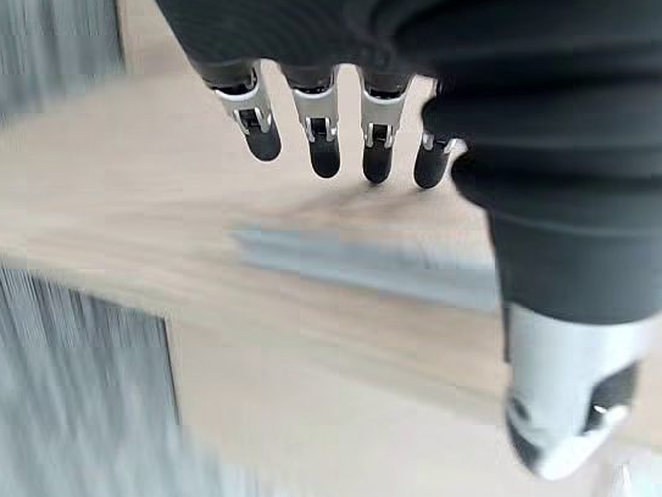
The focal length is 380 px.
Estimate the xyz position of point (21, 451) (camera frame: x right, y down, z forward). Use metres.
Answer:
(-0.486, 0.320, 0.601)

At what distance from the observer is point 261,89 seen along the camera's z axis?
137mm

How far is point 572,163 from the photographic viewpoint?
0.055m

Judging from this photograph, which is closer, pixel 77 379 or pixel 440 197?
pixel 440 197

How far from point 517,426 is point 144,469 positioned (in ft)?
3.102

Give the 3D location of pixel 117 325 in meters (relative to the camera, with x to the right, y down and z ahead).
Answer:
(-0.389, 0.143, 0.709)

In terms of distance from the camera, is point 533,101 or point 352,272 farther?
point 352,272

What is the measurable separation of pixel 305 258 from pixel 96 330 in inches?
26.97

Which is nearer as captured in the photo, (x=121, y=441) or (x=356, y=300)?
(x=356, y=300)

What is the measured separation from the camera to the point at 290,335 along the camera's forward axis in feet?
0.399

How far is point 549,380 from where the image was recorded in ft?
0.238

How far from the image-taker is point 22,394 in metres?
0.596

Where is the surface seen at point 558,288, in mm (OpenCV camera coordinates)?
(40, 7, 66)

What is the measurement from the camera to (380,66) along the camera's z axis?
3.13 inches

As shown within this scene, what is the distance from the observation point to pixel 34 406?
611 millimetres

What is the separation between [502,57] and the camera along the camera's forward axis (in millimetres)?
53

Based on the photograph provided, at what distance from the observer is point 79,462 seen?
0.682m

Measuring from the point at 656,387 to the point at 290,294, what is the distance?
4.41 inches

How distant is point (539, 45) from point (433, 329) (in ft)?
0.280

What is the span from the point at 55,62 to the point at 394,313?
683 millimetres

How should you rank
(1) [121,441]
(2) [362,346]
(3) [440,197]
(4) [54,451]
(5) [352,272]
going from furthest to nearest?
1. (1) [121,441]
2. (4) [54,451]
3. (3) [440,197]
4. (5) [352,272]
5. (2) [362,346]

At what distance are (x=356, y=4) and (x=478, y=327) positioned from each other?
0.093 m

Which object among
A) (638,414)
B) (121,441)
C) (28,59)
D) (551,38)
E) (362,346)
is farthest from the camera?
(121,441)
